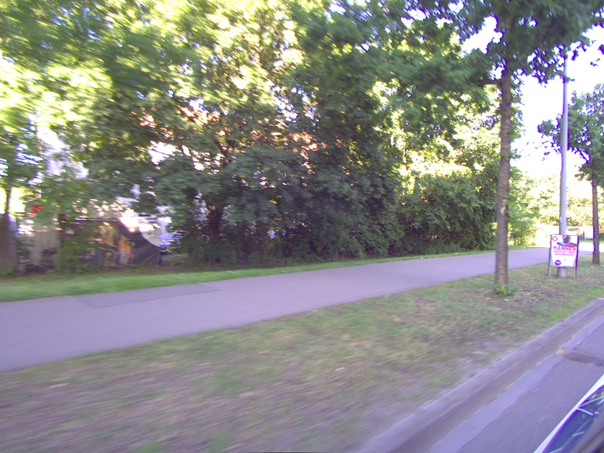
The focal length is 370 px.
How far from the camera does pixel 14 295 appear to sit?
583 cm

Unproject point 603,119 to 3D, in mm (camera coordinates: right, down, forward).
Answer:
(11455, -3906, 14686)

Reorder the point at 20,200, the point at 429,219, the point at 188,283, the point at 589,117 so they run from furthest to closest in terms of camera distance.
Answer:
the point at 429,219
the point at 589,117
the point at 20,200
the point at 188,283

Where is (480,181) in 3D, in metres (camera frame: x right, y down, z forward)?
(9.09, -2.20, 19.54)

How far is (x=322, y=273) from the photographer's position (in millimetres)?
9426

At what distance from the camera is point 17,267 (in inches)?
562

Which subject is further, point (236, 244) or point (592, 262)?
point (236, 244)

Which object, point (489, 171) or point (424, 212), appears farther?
point (424, 212)

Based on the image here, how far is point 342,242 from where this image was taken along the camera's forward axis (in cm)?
1728

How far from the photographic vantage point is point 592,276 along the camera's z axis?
10368mm

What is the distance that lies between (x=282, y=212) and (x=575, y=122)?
1086cm

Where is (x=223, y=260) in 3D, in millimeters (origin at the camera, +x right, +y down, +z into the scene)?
(-3254, 1346, 15442)

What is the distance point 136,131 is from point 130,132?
0.75ft

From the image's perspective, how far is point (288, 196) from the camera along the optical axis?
11.3 meters

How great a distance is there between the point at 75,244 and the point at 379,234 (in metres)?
13.4

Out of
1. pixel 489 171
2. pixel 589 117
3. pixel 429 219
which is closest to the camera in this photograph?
pixel 589 117

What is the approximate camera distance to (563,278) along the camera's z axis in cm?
1012

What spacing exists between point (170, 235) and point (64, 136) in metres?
5.30

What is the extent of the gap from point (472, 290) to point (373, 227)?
1041cm

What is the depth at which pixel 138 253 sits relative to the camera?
14538mm

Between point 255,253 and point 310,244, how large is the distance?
114 inches

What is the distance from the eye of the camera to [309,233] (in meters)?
16.9

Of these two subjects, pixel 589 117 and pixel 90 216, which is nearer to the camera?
pixel 90 216
